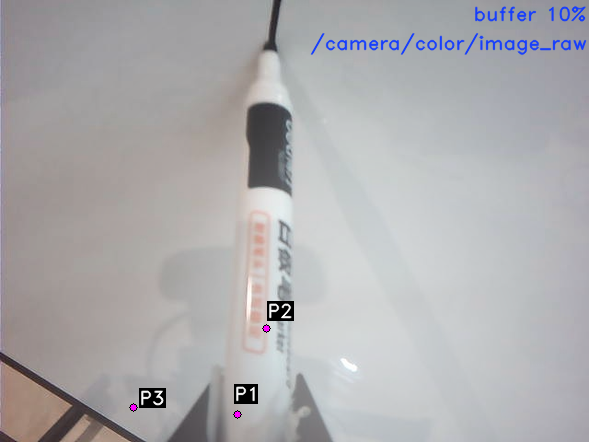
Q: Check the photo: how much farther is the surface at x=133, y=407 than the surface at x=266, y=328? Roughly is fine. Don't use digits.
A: Eleven inches.
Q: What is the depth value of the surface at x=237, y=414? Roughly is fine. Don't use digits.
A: Three inches.
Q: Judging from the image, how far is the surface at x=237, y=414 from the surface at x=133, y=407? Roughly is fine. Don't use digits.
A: Fourteen inches.
